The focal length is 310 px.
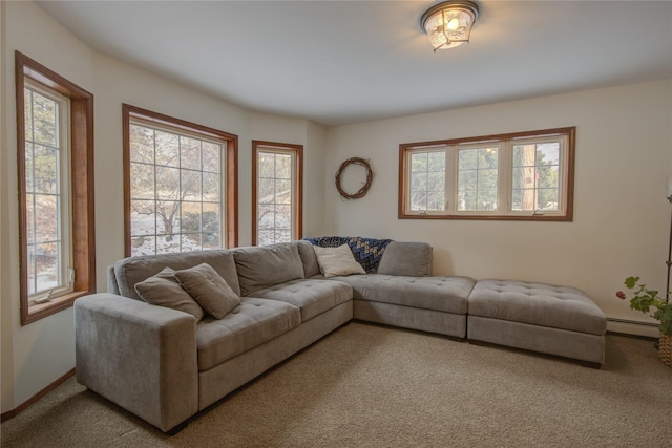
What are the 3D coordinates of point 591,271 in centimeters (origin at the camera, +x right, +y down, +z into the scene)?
(251, 46, 308)

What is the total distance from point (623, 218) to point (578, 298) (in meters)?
1.02

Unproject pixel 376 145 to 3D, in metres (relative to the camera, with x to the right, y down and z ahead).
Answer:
(0.54, -1.05, 4.20)

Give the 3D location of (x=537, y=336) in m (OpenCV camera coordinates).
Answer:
(1.60, 0.90, 2.51)

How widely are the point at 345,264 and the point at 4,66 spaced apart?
119 inches

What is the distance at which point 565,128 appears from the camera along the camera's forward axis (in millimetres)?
3162

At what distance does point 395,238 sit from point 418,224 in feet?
1.19

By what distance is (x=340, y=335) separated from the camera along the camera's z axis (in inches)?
117

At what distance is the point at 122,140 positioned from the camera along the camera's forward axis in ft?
8.49

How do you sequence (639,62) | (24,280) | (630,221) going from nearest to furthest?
(24,280) < (639,62) < (630,221)

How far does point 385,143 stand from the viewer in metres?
4.13

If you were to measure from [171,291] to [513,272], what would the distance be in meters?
3.30

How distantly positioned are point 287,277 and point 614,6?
10.1ft

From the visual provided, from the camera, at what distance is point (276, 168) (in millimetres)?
4113

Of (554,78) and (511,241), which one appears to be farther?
(511,241)

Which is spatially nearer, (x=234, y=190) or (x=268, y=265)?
(x=268, y=265)

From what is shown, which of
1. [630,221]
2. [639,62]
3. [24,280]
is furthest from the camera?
[630,221]

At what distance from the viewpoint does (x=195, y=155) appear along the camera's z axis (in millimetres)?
3332

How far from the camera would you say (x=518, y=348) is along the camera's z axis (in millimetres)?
2672

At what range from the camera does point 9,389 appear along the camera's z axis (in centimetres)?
174

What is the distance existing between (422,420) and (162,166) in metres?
2.99

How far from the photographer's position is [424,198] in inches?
156

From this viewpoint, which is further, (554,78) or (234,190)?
(234,190)
